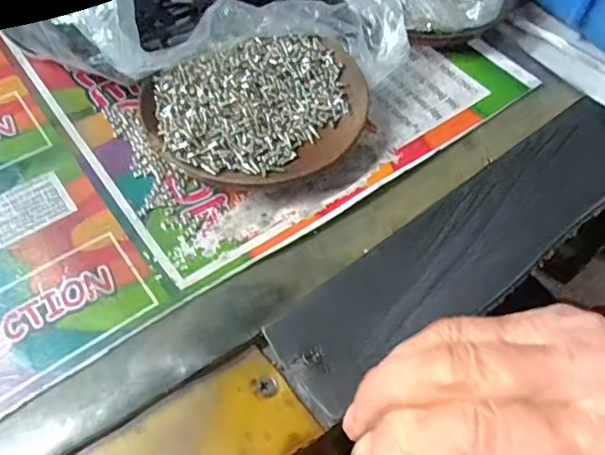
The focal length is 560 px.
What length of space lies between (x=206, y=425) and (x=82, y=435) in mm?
46

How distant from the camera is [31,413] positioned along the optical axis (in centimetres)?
21.0

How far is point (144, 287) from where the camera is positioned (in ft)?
0.798

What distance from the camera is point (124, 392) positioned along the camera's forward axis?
0.709 feet

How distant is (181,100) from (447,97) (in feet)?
0.486

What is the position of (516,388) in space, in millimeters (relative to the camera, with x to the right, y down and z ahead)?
(57, 43, 148)

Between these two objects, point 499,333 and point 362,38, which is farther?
point 362,38

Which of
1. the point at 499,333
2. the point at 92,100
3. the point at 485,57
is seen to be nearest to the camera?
the point at 499,333

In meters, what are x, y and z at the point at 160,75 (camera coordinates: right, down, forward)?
(-0.075, -0.080, 0.293)

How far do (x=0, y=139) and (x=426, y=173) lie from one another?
0.220 m

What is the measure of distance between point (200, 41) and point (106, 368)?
0.525 feet

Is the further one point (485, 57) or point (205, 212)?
point (485, 57)

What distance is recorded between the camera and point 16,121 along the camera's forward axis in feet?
0.963

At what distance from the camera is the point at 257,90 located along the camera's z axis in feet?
0.935

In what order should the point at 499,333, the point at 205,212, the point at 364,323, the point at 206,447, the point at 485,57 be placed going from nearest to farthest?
the point at 499,333 < the point at 206,447 < the point at 364,323 < the point at 205,212 < the point at 485,57

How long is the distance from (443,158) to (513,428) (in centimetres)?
17.8

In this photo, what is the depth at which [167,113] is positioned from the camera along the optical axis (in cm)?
28.1

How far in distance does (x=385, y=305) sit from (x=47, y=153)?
0.186 meters

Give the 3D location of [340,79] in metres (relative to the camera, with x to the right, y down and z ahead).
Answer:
(0.021, -0.081, 0.303)

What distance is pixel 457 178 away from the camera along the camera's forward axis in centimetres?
28.7

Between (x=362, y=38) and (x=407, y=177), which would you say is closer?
(x=407, y=177)

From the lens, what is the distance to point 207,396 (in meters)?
0.222

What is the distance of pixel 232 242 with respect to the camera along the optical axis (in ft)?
0.844
